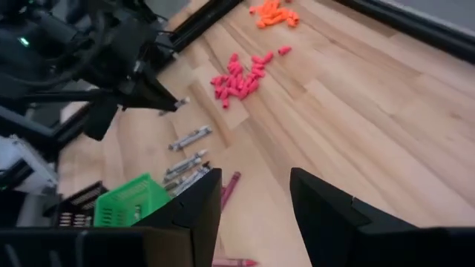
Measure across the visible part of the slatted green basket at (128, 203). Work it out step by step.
Physical size ≈ 11.8 cm
Opposite edges: (93, 222), (161, 187)
Size in the image = √((161 - 93)² + (222 - 187)²) = 76 px
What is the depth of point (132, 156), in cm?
49.8
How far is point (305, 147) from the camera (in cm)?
33.8
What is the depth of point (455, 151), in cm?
25.8
